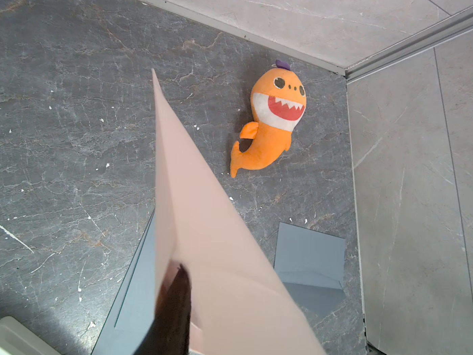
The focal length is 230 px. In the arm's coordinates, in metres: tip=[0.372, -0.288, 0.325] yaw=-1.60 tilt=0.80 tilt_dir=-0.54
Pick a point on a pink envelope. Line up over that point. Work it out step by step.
Pink envelope: pixel (250, 326)
Spot straight below the gripper: (125, 224)
Offset right in the picture ≈ 0.001 m
Offset up in the picture ≈ -0.006 m
Picture right, in the arm's axes = (cos(yaw), sin(yaw)) = (cos(-1.60), sin(-1.60)) = (-0.029, -1.000)
Picture up, in the arm's axes = (-sin(yaw), cos(yaw)) = (1.000, -0.029)
Move = offset right × picture right + offset up × picture up = 0.001 × (-0.029, -1.000) + (-0.006) × (1.000, -0.029) = (-0.006, -0.001) m
Target = tip + move = (0.372, -0.288) + (-0.006, -0.001) = (0.366, -0.289) m
Distance to move = √((-0.006)² + (-0.001)²) = 0.006 m
Lined up before the move (within 0.02 m)? 0.006 < 0.02, so yes
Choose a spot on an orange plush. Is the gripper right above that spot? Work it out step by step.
Orange plush: pixel (277, 91)
Spot straight below the gripper: (125, 224)
Offset right in the picture ≈ 0.251 m
Offset up in the picture ≈ 0.225 m
Picture right, in the arm's axes = (cos(yaw), sin(yaw)) = (cos(-1.60), sin(-1.60)) = (-0.029, -1.000)
Picture up, in the arm's axes = (-sin(yaw), cos(yaw)) = (1.000, -0.029)
Move = offset right × picture right + offset up × picture up = 0.251 × (-0.029, -1.000) + 0.225 × (1.000, -0.029) = (0.218, -0.258) m
Target = tip + move = (0.372, -0.288) + (0.218, -0.258) = (0.590, -0.546) m
Distance to move = √(0.218² + (-0.258)²) = 0.338 m
Lined up (within 0.02 m)? 0.338 ≥ 0.02, so no
